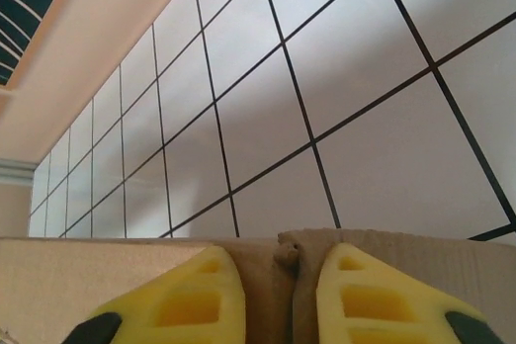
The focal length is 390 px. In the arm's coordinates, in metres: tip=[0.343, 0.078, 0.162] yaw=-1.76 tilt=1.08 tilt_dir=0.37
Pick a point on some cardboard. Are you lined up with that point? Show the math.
Cardboard: at (485, 275)
Where the gripper would land if lowered straight down: (495, 272)
Offset right in the picture ≈ 0.017 m (measured in the arm's xy plane; from this camera angle, the point appears left of the landing spot)
Offset up in the picture ≈ -0.002 m
Picture right, in the arm's axes = (cos(yaw), sin(yaw)) = (cos(-1.76), sin(-1.76)) = (-0.188, -0.982)
Picture up, in the arm's axes = (-sin(yaw), cos(yaw)) = (0.982, -0.188)
Move = offset right · picture right + offset up · picture up = 0.017 · (-0.188, -0.982) + (-0.002) · (0.982, -0.188) = (-0.005, -0.016) m
New position = tip + move = (0.343, 0.078) + (-0.005, -0.016) = (0.338, 0.062) m
Distance to move = √((-0.005)² + (-0.016)²) = 0.017 m
Lined up (within 0.02 m)? 0.017 < 0.02, so yes
